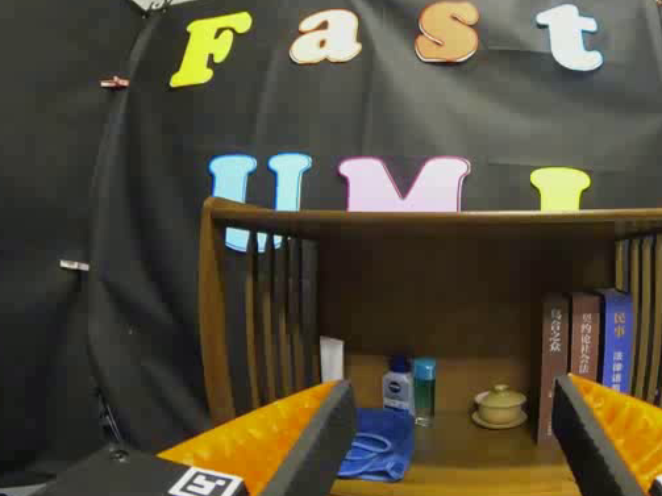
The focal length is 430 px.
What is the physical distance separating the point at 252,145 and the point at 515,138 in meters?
0.749

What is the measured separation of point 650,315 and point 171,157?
1.333 metres

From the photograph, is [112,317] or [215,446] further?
[112,317]

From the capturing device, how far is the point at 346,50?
120.6cm

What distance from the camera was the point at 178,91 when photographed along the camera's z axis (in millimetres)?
1319

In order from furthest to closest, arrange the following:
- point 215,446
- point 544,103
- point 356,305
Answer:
1. point 544,103
2. point 356,305
3. point 215,446

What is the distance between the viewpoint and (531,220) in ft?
1.245

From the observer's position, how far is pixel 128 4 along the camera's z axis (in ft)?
4.185

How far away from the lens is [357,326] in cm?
78.8

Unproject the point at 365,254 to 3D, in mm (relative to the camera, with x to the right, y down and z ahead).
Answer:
(62, 14, 789)

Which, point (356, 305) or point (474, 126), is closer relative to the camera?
point (356, 305)

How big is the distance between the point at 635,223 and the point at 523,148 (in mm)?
739

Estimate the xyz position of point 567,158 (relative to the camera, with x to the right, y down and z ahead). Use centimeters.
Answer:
(62.0, -27.0, 99.4)

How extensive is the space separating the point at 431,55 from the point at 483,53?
0.531 feet

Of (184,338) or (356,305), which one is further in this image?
(184,338)

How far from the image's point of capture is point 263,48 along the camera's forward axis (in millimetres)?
1277

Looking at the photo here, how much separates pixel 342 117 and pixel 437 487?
104.6cm

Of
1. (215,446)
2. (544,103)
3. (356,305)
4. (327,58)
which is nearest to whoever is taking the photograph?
(215,446)

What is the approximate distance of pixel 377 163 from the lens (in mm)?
1105

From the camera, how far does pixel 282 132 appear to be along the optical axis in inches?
47.41

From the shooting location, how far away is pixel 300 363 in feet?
2.304

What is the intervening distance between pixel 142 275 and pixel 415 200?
90.7cm

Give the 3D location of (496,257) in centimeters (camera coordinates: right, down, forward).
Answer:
(28.3, 2.2, 70.4)
